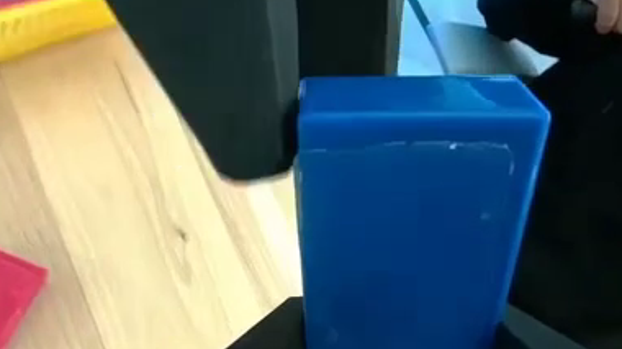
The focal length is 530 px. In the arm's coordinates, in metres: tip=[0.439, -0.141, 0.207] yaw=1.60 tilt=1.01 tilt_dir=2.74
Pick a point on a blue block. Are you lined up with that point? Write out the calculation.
Blue block: at (419, 236)
Spot straight below the gripper: (392, 322)
Offset right in the image: about -0.018 m (measured in the arm's xy plane; from this camera angle, the point appears right of the landing spot)
Offset up in the image: about 0.001 m
Image right, in the arm's axes = (cos(yaw), sin(yaw)) = (cos(1.60), sin(1.60)) = (-0.029, 1.000)
Image up, in the arm's axes = (-sin(yaw), cos(yaw)) = (-1.000, -0.029)
Move = offset right * image right + offset up * image up = -0.018 * (-0.029, 1.000) + 0.001 * (-1.000, -0.029) = (0.000, -0.018) m
New position = tip + move = (0.439, -0.141) + (0.000, -0.018) = (0.439, -0.159) m
Distance to move = sqrt(0.000^2 + (-0.018)^2) = 0.018 m
Lined up (within 0.02 m)? 0.018 < 0.02, so yes
